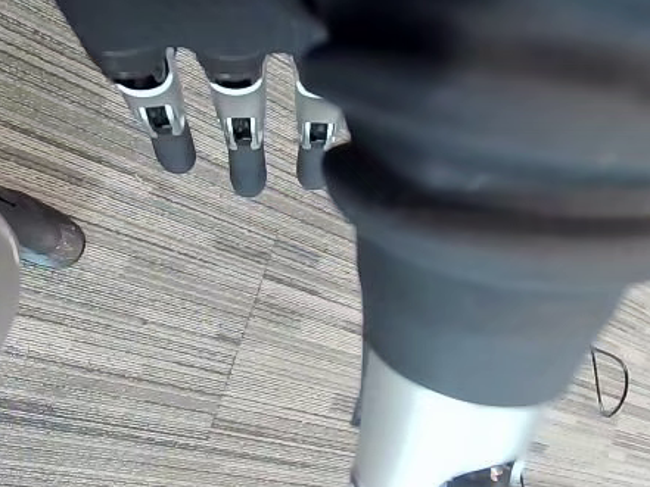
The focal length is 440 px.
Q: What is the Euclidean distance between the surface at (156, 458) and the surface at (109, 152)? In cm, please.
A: 38.0 centimetres.
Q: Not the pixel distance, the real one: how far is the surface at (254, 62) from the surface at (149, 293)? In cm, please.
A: 46.8 centimetres.
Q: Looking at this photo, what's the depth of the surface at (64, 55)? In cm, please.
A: 46.7 centimetres.
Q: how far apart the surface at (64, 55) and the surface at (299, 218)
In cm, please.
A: 33.2 centimetres.
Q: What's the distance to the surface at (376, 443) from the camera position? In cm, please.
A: 7.9 centimetres.
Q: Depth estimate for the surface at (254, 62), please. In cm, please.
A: 12.0 centimetres.
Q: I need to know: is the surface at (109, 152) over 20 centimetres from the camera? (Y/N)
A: Y.
